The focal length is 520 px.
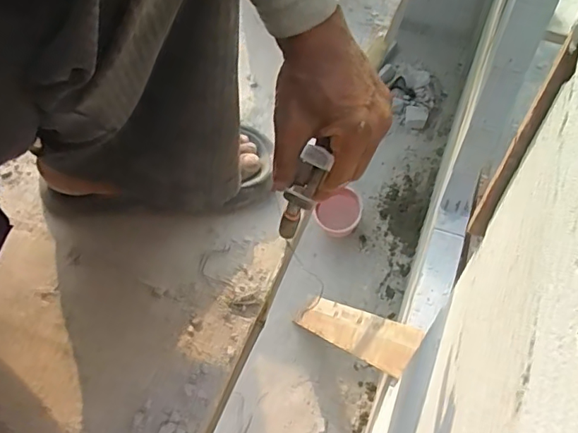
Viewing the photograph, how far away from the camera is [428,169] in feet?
9.43

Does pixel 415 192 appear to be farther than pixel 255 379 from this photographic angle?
Yes

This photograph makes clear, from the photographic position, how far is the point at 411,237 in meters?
2.67

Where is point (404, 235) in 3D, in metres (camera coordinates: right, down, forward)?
(0.605, 0.101, 2.674)

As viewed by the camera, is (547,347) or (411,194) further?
(411,194)

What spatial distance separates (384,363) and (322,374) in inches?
35.30

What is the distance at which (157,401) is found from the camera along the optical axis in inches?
19.36

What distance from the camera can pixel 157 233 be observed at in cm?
57.8

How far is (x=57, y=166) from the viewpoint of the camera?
0.50m

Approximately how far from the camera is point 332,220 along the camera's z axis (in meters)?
2.62

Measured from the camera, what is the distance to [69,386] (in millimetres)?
505

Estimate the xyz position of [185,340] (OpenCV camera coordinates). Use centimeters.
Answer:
(-10.1, 12.3, 52.2)

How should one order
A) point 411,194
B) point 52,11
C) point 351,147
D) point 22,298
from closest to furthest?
point 52,11 < point 351,147 < point 22,298 < point 411,194

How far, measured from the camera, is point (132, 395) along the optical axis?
0.50 meters

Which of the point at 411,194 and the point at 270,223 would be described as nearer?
the point at 270,223

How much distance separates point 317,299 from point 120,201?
67.12 inches

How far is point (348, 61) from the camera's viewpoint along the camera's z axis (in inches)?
14.19

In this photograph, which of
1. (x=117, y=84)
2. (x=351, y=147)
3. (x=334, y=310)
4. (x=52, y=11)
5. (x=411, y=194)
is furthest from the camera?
(x=411, y=194)

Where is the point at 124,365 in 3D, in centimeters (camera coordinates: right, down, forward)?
(-15.8, 14.4, 51.3)

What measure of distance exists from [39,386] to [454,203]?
1.39 meters

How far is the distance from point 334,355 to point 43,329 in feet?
6.38

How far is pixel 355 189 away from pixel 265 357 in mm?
971

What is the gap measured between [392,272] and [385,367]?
3.600 feet
